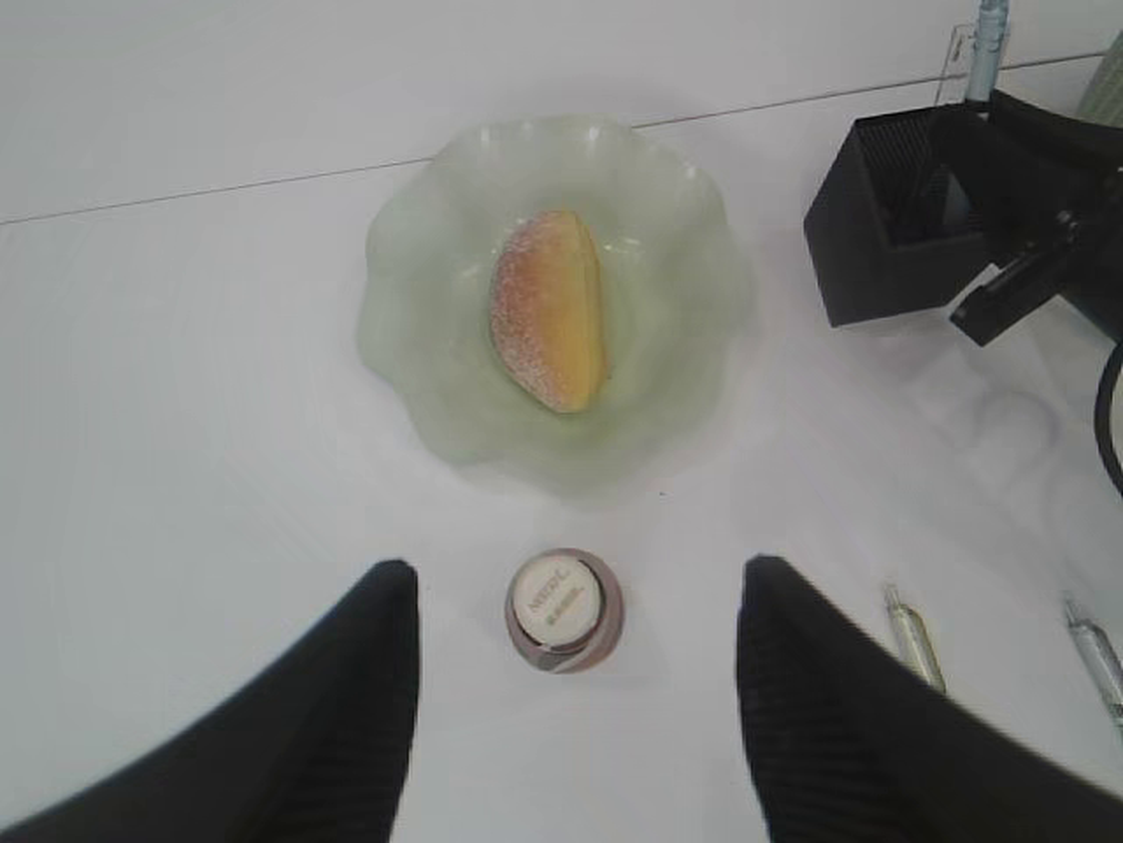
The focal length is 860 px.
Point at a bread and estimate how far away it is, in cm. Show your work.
Location: (550, 309)
Edge pixels: (540, 212), (553, 412)
Size in the image = sqrt((553 - 540)^2 + (412 - 212)^2) = 200 px
Physical size ≈ 11.4 cm
Depth = focal length * physical size / size in the image = 860 * 11.4 / 200 = 49.0 cm
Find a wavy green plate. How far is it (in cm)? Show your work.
Location: (423, 264)
Edge pixels: (366, 248), (734, 345)
Size in the image = sqrt((734 - 366)^2 + (345 - 248)^2) = 381 px
Physical size ≈ 21.2 cm
Depth = focal length * physical size / size in the image = 860 * 21.2 / 381 = 47.9 cm
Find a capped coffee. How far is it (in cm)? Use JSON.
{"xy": [565, 610], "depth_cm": 31.7}
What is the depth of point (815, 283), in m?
0.531
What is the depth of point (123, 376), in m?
0.531
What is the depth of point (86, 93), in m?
0.592
